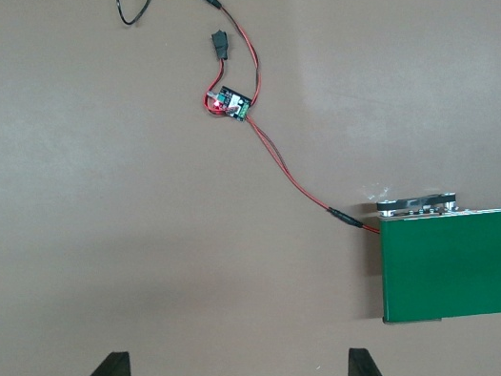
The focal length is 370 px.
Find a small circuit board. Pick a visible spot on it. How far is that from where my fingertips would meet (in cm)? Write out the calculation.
Where the fingertips would meet: at (241, 358), depth ~ 16.4 cm
Small circuit board: at (237, 104), depth ~ 54.7 cm
Ahead = object depth - fingertip depth = 54.7 - 16.4 = 38.3 cm
Right of the fingertips ~ -3.0 cm
Down from the fingertips ~ -23.1 cm
Total distance = sqrt(ahead**2 + right**2 + down**2) = sqrt(38.3**2 + (-3.0)**2 + (-23.1)**2) = 44.8 cm
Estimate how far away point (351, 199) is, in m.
0.576
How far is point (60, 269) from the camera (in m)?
0.598
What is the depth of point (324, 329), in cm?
60.8
